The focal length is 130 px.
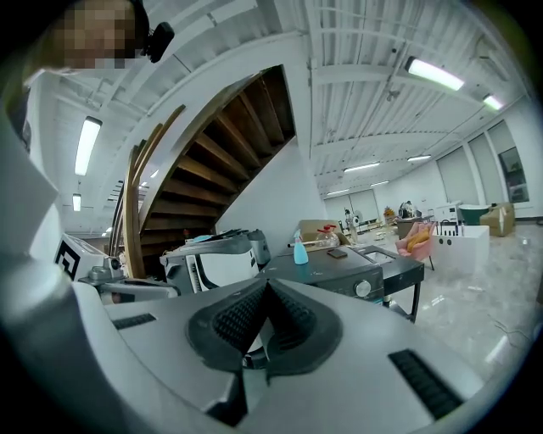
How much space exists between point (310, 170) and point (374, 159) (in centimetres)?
311.0

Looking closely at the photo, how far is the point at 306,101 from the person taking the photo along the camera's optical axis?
1160 millimetres

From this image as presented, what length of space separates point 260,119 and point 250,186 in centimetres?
105.0

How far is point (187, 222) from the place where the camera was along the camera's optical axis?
5.588 feet

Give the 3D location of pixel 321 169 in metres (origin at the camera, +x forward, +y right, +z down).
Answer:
(3.887, 1.637, -1.491)

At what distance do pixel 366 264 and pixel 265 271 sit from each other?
0.540 m

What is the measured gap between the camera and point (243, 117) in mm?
1135

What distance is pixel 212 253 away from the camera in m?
0.753

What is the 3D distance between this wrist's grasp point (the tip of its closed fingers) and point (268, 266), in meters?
0.762

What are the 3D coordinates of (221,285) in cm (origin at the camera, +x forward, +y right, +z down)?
(72.6, -32.3, 45.7)

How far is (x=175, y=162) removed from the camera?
0.901m

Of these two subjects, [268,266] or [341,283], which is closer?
[341,283]

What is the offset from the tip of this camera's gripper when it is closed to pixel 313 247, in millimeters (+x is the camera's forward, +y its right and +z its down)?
(1034, 404, 263)

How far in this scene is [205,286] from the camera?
70.4 centimetres

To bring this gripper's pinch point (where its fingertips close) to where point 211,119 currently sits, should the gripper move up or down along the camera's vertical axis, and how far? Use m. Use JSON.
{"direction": "up", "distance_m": 0.841}

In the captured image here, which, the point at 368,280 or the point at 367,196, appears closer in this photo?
the point at 368,280

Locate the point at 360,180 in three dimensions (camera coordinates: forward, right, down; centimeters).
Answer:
(472.5, 382.0, -144.0)

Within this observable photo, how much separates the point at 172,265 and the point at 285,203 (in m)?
1.686

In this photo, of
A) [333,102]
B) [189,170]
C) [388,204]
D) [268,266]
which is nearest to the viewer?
[268,266]

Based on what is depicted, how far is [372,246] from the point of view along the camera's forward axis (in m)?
1.572

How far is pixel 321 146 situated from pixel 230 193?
219.0cm

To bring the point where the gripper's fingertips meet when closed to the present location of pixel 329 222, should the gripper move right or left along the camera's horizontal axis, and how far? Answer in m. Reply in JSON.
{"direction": "right", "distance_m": 0.897}

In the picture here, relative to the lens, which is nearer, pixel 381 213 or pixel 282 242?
pixel 282 242

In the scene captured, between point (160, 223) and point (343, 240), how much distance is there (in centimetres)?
226.8

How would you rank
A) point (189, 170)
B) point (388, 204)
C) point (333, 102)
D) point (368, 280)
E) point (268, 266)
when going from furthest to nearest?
point (388, 204), point (333, 102), point (189, 170), point (268, 266), point (368, 280)

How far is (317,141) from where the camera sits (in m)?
2.419

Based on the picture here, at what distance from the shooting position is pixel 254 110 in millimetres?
1236
